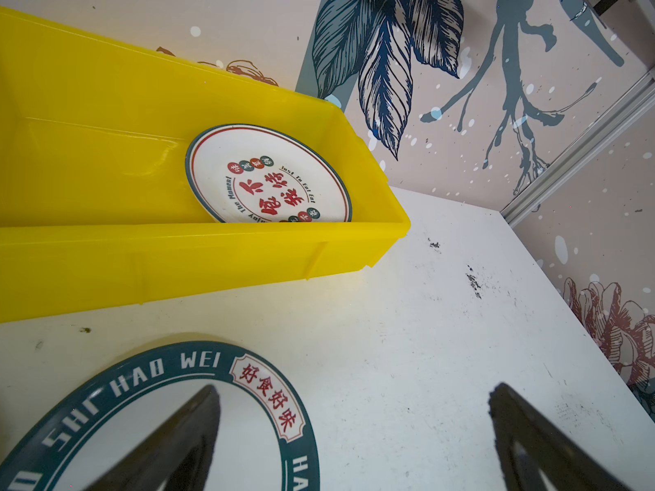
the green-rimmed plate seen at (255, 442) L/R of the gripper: left
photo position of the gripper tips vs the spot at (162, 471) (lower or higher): higher
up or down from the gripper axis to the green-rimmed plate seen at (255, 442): down
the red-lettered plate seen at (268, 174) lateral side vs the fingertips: left
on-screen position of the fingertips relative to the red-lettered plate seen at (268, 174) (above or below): below
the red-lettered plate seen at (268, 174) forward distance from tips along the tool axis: 29.9cm
